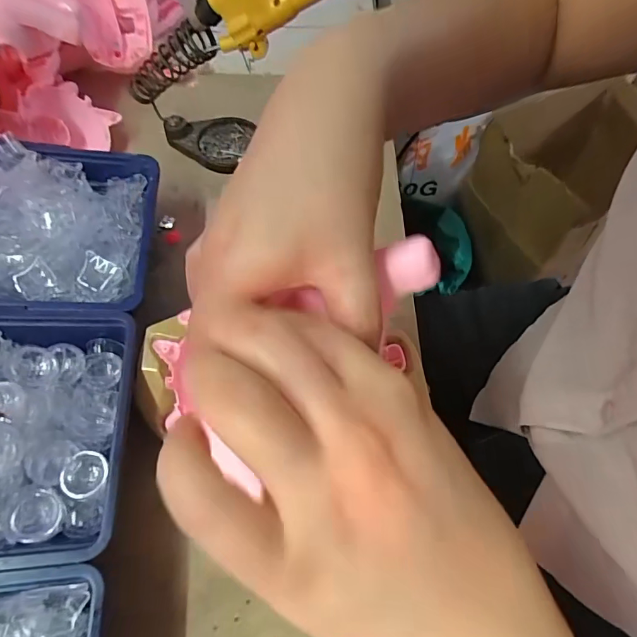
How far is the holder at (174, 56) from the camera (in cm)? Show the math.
Opposite edges: (130, 89), (211, 30)
Physical size ≈ 8.5 cm
Size in the image = √((211 - 130)² + (89 - 30)²) = 100 px
Focal length ≈ 420 px
Distance from the camera = focal length × physical size / size in the image = 420 × 8.5 / 100 = 35.7 cm
